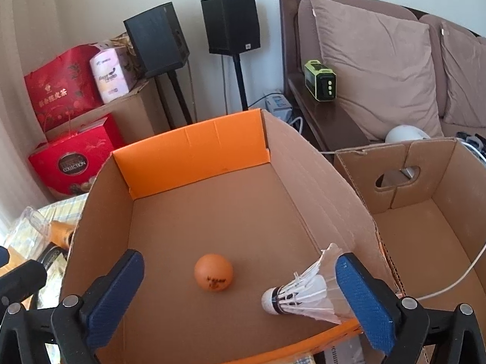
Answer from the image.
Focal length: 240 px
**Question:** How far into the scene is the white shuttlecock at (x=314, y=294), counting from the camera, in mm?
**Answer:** Around 144 millimetres.

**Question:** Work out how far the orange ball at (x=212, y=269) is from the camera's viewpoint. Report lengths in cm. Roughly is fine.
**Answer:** Around 21 centimetres.

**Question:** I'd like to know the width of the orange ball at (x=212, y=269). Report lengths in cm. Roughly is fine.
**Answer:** Around 4 centimetres.

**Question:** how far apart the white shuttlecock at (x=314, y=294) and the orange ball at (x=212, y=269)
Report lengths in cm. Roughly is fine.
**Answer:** Around 10 centimetres.

